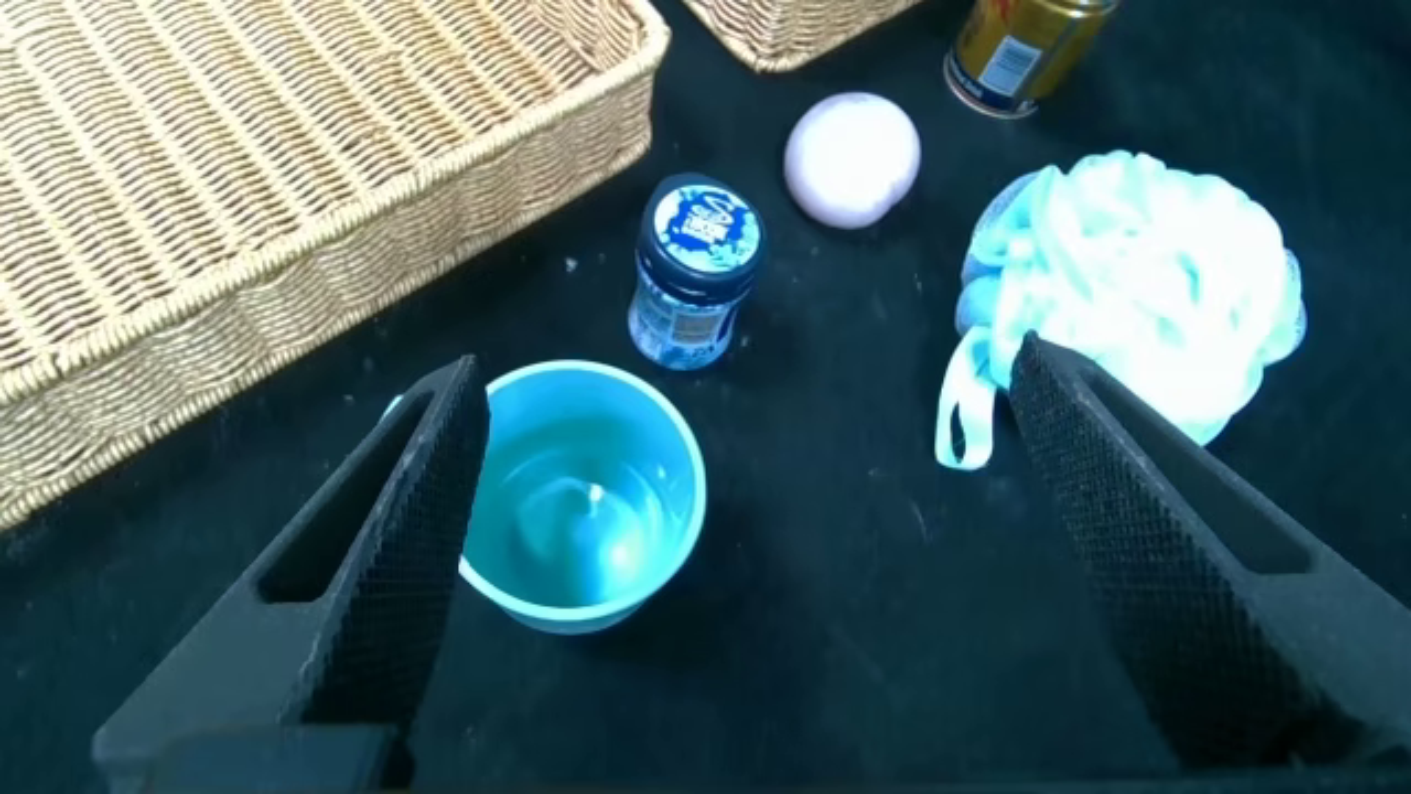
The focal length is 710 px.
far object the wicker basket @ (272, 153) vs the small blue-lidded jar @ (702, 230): the wicker basket
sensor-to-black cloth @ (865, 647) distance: 292 mm
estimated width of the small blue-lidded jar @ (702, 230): 44 mm
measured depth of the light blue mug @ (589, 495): 293 mm
